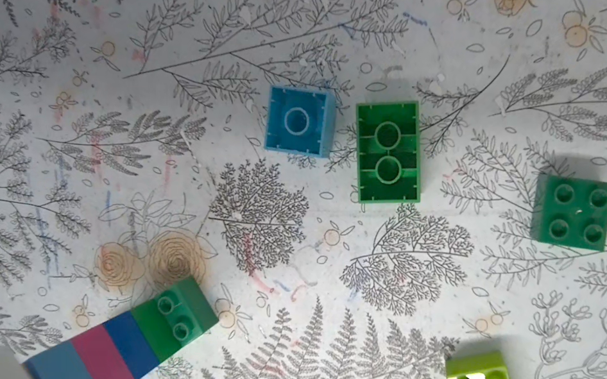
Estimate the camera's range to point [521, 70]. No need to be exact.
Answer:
0.22 m.
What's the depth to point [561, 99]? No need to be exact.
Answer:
0.21 m.
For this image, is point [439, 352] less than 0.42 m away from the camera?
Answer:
Yes.
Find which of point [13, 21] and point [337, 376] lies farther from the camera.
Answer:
Point [13, 21].
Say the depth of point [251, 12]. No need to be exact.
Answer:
0.26 m.
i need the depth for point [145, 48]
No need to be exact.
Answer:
0.28 m.
